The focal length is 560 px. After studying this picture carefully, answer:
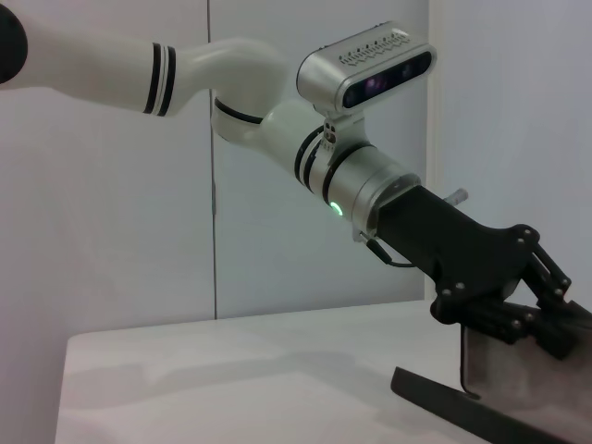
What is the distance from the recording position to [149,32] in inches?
28.84

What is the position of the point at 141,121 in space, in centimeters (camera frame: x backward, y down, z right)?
(-74.3, -13.5, -21.1)

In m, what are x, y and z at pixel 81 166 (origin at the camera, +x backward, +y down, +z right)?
(-0.723, -0.074, -0.282)

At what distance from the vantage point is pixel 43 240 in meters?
0.716

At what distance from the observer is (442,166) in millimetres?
905

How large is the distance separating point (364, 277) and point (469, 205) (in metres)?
0.198

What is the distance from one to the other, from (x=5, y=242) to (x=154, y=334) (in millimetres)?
216

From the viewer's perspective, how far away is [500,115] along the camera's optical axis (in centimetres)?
77.8

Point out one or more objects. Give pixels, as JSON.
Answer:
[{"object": "flat tray", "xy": [462, 407]}]

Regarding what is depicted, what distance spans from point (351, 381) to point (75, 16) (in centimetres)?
54.6

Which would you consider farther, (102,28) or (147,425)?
(102,28)

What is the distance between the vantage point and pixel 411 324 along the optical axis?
2.609 ft

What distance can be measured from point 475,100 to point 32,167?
0.610 meters

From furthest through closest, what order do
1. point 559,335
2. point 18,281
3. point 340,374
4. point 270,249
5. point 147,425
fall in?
point 270,249 > point 18,281 > point 340,374 > point 147,425 > point 559,335

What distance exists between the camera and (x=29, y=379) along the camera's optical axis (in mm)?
728

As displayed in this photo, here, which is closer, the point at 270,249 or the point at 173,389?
the point at 173,389

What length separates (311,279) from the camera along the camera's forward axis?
87.3cm

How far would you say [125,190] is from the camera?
0.747 metres
